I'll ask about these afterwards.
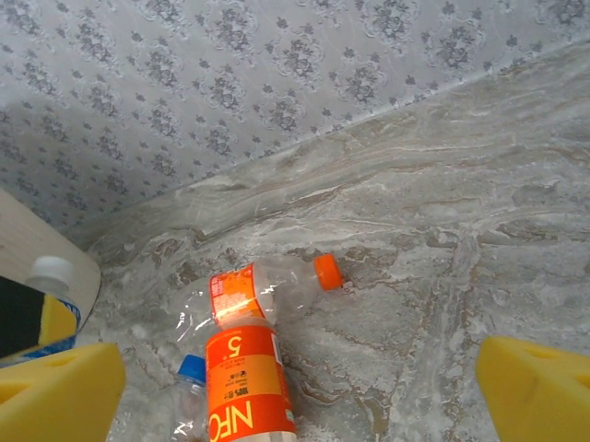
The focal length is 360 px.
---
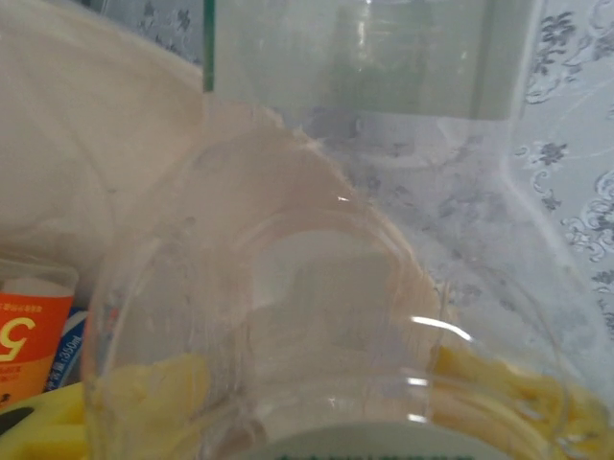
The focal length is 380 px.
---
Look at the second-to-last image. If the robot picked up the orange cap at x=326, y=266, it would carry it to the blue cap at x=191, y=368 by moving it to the left in the frame.
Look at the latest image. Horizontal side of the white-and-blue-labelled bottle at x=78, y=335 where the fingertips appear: right
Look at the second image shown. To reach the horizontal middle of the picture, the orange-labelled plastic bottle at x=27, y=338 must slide right.
